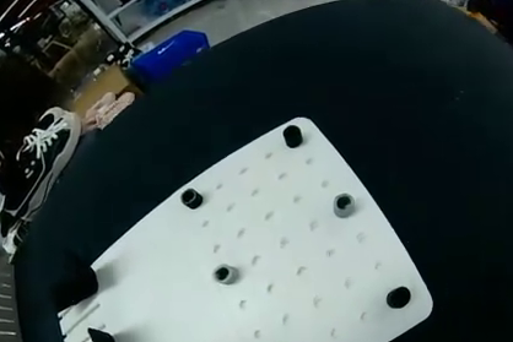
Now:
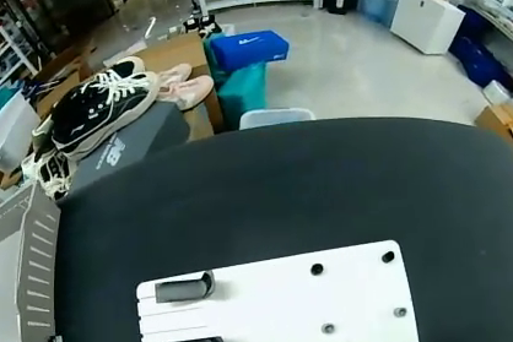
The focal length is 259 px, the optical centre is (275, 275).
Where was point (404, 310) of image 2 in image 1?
[348, 200]
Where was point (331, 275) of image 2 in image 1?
[216, 197]
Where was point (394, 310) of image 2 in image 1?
[334, 204]
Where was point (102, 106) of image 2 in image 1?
[34, 161]
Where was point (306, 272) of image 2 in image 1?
[183, 209]
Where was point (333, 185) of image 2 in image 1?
[207, 103]
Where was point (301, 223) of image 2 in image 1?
[175, 159]
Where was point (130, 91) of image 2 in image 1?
[54, 137]
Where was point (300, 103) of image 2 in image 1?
hidden
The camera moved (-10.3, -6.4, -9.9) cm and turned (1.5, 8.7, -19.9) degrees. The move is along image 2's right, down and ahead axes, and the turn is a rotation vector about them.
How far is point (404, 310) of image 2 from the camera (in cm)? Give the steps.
In image 1: (348, 200)
Lens distortion: too large to triangulate
Depth: about 24.7 cm
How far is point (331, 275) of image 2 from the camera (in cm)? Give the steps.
In image 1: (216, 197)
Lens distortion: small
Without the rotation = (216, 197) rotated by (-1.5, -8.7, 19.9) degrees = (205, 179)
Parallax in x = 205 - 331 = -126 px
Pixels from centre = 205 - 275 = -70 px
Depth = (focal length * move right - pixels from centre * move ahead) / parallax = (259 * (-10.3) - (-70) * (-9.9)) / (-126) = (-2667.7 - 693) / (-126) = -3360.7 / (-126) = 26.7 cm
